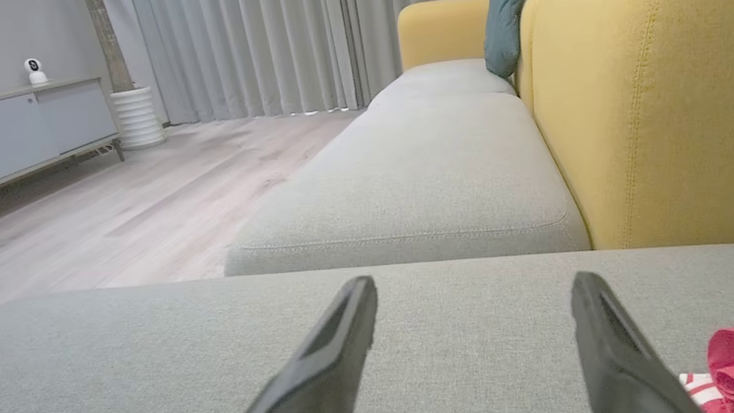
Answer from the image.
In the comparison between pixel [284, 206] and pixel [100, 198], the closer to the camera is pixel [284, 206].
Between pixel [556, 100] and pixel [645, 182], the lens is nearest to pixel [645, 182].
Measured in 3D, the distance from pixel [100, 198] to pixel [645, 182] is two thousand five hundred eighteen millimetres.
